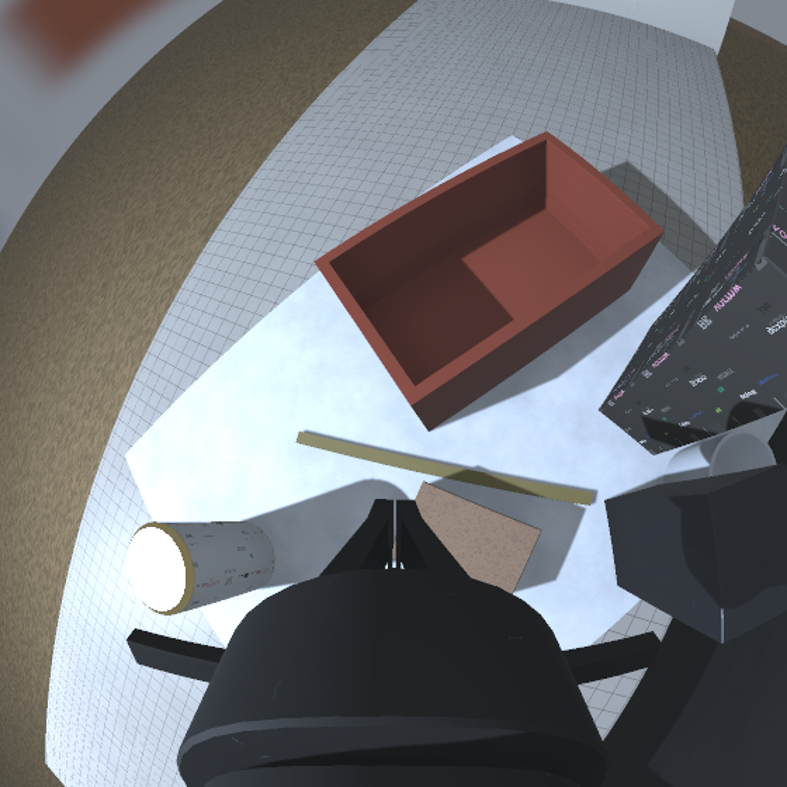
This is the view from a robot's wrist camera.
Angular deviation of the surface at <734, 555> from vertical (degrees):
90
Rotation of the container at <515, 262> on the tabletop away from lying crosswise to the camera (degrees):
32
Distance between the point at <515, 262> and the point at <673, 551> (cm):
27.6
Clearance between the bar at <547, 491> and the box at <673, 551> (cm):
1.2
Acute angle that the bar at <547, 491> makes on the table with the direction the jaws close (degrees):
13
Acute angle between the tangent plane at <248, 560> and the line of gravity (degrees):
0
